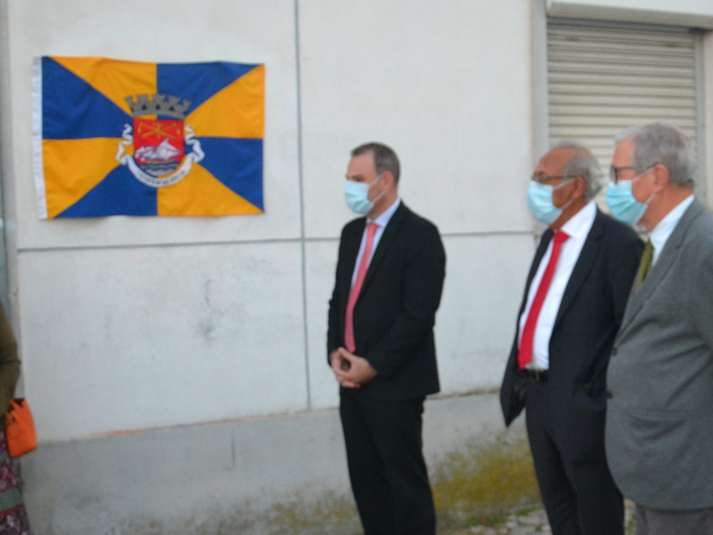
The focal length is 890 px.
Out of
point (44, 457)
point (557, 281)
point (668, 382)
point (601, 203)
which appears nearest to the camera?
point (668, 382)

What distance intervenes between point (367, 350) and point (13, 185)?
207 centimetres

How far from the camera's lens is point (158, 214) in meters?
5.04

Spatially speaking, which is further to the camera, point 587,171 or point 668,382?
point 587,171

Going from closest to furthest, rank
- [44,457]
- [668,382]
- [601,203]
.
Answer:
[668,382] < [44,457] < [601,203]

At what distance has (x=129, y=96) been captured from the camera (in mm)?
4980

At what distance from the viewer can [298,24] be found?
17.3 ft

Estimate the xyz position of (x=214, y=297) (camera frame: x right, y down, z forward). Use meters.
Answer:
(-0.80, 0.17, 5.16)

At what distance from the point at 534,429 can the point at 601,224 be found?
90cm

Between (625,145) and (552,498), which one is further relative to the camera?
(552,498)

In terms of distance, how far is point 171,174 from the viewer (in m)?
5.06

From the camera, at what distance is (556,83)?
6130mm

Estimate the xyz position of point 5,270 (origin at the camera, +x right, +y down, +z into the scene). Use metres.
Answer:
(-1.80, 0.01, 4.80)

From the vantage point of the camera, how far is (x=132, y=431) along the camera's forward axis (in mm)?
4991

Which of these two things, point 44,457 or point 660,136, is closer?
point 660,136

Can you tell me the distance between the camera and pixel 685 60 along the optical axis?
6560 millimetres

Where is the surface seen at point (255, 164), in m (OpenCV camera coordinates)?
(-0.57, -0.59, 5.19)

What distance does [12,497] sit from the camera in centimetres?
434

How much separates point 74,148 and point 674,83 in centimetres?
429

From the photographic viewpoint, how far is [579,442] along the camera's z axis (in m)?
3.35

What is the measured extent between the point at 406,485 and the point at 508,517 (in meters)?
1.55

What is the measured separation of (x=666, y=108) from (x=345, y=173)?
2869mm

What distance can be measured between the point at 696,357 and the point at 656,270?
0.30 meters
